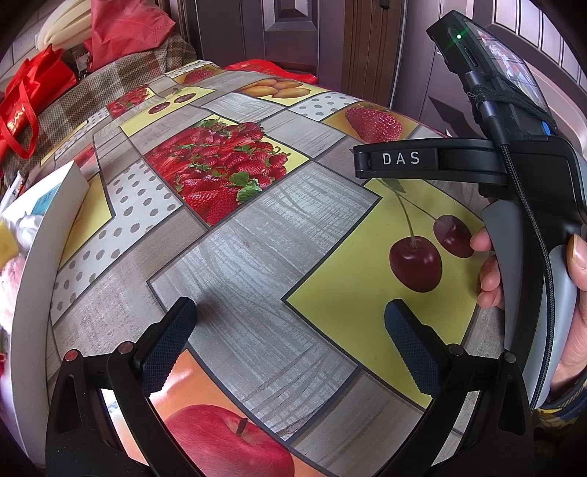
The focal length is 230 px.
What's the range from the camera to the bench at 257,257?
The camera depth at the bench at 257,257 is 13.0 cm.
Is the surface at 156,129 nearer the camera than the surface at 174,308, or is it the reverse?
Comparing the surface at 156,129 with the surface at 174,308, the nearer to the camera is the surface at 174,308.
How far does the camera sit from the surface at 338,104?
The z-distance from the camera to the surface at 338,104 is 23.6 cm.
